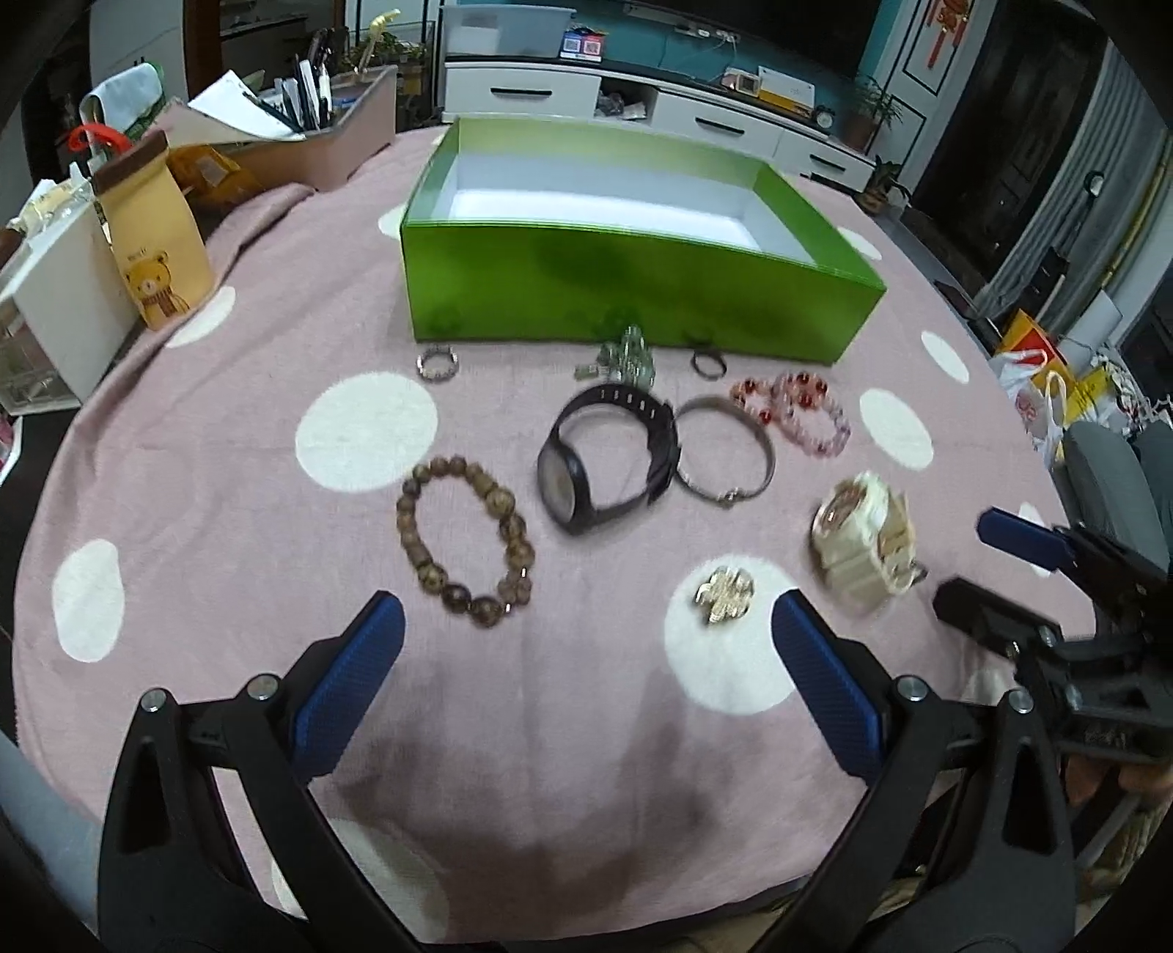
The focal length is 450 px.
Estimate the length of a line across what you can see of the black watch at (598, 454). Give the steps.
Real size ≈ 6.6 cm
Edges: (538, 480), (674, 422)
Size in pixels = √((674 − 538)² + (480 − 422)²) = 148 px
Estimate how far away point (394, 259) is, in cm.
26.5
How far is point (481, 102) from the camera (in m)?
1.29
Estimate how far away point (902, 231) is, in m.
1.99
